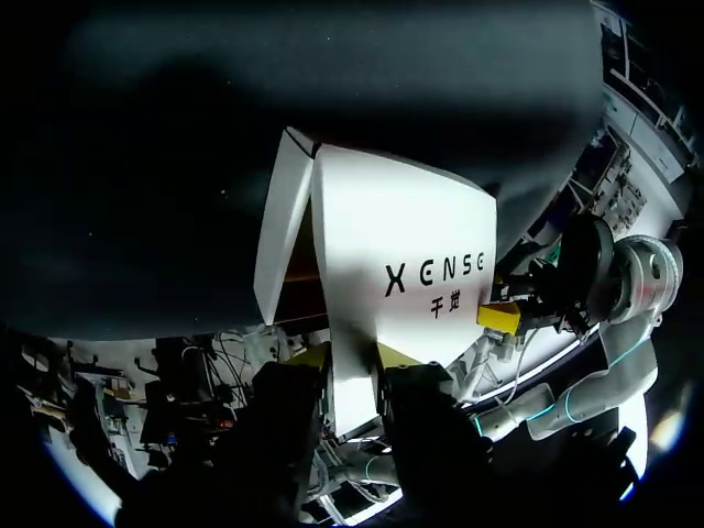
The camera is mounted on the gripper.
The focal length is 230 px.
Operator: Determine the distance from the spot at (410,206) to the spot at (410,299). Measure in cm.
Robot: approximately 6 cm
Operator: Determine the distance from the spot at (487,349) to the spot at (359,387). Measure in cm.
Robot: approximately 150 cm
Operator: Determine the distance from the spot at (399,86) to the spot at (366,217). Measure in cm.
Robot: approximately 9 cm
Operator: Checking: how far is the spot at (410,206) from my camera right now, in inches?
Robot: approximately 5 in
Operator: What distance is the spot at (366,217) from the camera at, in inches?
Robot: approximately 4 in
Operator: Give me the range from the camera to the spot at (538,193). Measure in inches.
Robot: approximately 15 in
